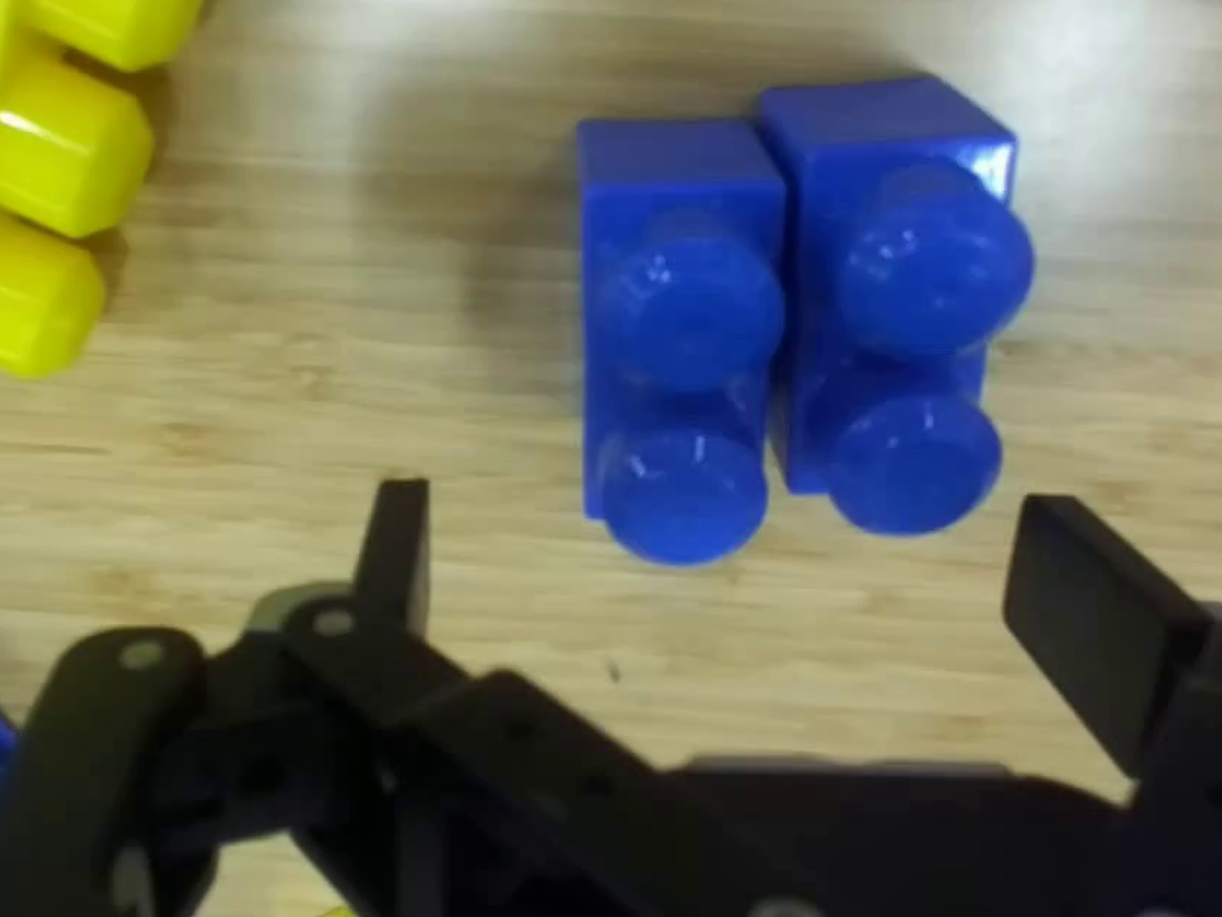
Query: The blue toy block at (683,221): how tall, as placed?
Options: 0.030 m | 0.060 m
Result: 0.060 m
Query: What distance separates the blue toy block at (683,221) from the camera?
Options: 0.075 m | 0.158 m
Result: 0.158 m
